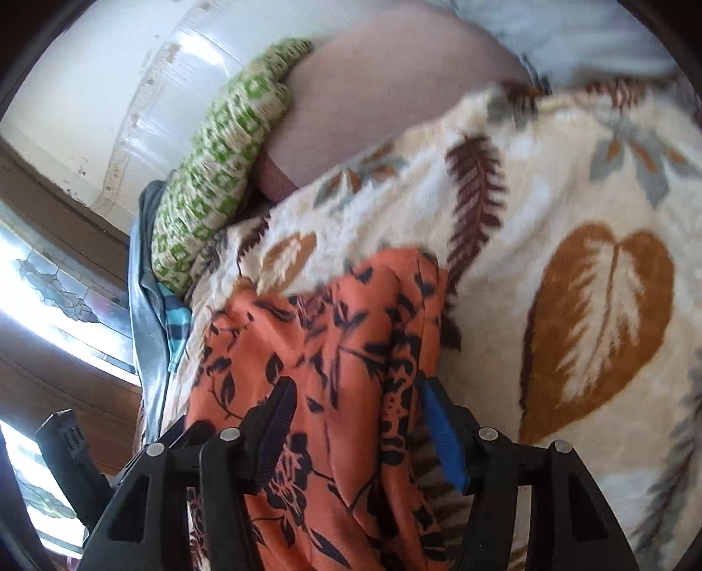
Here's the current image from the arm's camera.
Which is farther away in this picture, the point at x=185, y=294 or the point at x=378, y=321?

point at x=185, y=294

how far is the point at x=310, y=369 from the point at x=185, y=294 in real life
Report lengths in cm.

54.7

Which object has the greater depth, the point at x=448, y=327 or the point at x=310, y=369?

point at x=448, y=327

In terms of depth, which comes first from the camera: the point at x=463, y=283 or the point at x=359, y=214?

point at x=463, y=283

From this vantage point, how far off is the point at x=566, y=191 in cm?

14.8

